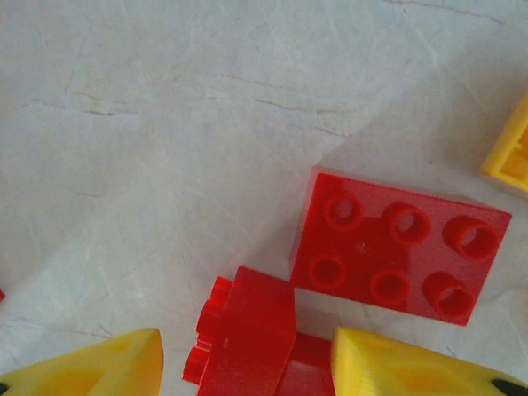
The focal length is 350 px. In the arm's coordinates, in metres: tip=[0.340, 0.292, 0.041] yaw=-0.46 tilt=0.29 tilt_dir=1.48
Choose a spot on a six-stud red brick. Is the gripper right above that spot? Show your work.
Six-stud red brick: at (399, 257)
Going straight down, the gripper lands at: (245, 345)
Error right in the picture ≈ 0.039 m
Error up in the picture ≈ 0.025 m
Picture right, in the arm's axes = (cos(yaw), sin(yaw)) = (cos(-0.46), sin(-0.46)) = (0.896, -0.444)
Picture up, in the arm's axes = (-sin(yaw), cos(yaw)) = (0.444, 0.896)
Move = error right * picture right + error up * picture up = 0.039 * (0.896, -0.444) + 0.025 * (0.444, 0.896) = (0.046, 0.005) m
Target = tip + move = (0.340, 0.292) + (0.046, 0.005) = (0.386, 0.297) m
Length of the move = sqrt(0.046^2 + 0.005^2) = 0.046 m
Lined up (within 0.02 m)? 0.046 >= 0.02, so no
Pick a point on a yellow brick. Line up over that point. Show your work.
Yellow brick: at (512, 150)
Going straight down, the gripper lands at: (245, 345)
Error right in the picture ≈ 0.061 m
Error up in the picture ≈ 0.051 m
Picture right, in the arm's axes = (cos(yaw), sin(yaw)) = (cos(-0.46), sin(-0.46)) = (0.896, -0.444)
Picture up, in the arm's axes = (-sin(yaw), cos(yaw)) = (0.444, 0.896)
Move = error right * picture right + error up * picture up = 0.061 * (0.896, -0.444) + 0.051 * (0.444, 0.896) = (0.077, 0.019) m
Target = tip + move = (0.340, 0.292) + (0.077, 0.019) = (0.417, 0.311) m
Length of the move = sqrt(0.077^2 + 0.019^2) = 0.079 m
Already lined up (within 0.02 m)? 0.079 >= 0.02, so no
